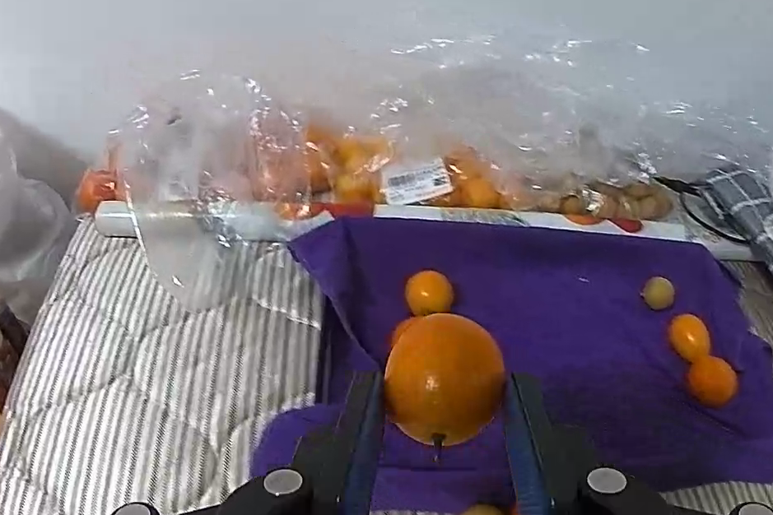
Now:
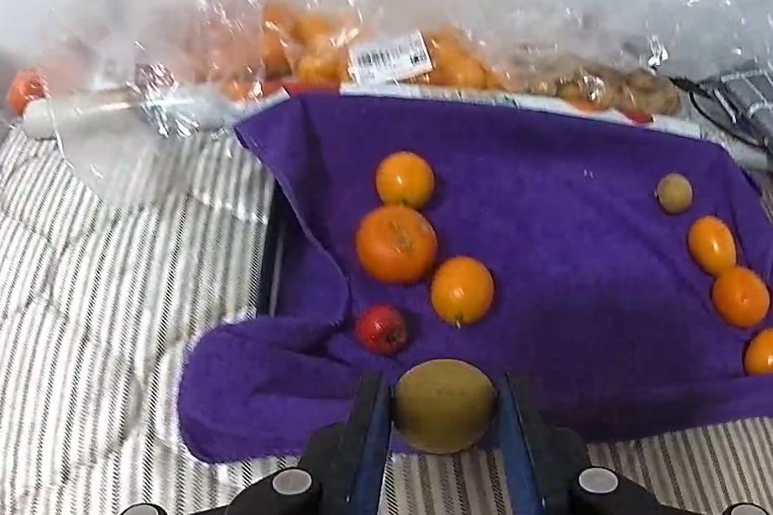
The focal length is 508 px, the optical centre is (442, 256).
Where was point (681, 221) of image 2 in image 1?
[664, 317]
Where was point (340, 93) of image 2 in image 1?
[375, 215]
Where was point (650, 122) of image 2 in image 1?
[639, 230]
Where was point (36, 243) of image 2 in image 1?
[115, 330]
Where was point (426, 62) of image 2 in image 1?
[447, 185]
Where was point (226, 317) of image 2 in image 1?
[286, 403]
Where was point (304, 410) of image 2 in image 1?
hidden
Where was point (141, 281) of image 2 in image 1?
[212, 370]
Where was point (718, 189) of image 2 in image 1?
[698, 287]
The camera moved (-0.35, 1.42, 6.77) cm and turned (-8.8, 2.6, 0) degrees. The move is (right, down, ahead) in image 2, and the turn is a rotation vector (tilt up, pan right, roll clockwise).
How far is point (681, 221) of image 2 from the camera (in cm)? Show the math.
Match in image 1: (664, 317)
Lens distortion: too large to triangulate
Estimated depth ~ 33.2 cm
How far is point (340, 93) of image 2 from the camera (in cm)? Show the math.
Match in image 1: (375, 215)
Lens distortion: too large to triangulate
Estimated depth ~ 30.3 cm
